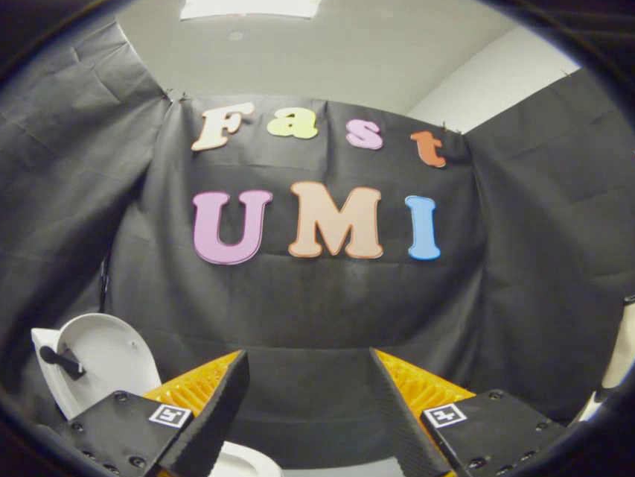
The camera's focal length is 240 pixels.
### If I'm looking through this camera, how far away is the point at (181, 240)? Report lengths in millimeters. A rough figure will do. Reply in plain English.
The point at (181, 240) has a depth from the camera of 786 mm.

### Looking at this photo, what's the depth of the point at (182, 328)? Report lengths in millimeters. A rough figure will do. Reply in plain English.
The picture puts the point at (182, 328) at a depth of 682 mm.

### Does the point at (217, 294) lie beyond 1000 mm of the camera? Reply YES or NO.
NO

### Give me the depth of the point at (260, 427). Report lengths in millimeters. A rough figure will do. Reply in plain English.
In camera coordinates, the point at (260, 427) has a depth of 579 mm.

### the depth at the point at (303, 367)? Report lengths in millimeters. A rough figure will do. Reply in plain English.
The camera is separated from the point at (303, 367) by 702 mm.

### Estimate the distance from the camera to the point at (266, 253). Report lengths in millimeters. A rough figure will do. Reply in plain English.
The point at (266, 253) has a depth from the camera of 802 mm.

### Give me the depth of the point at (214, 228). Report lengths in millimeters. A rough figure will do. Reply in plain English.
The camera sees the point at (214, 228) at a depth of 809 mm.

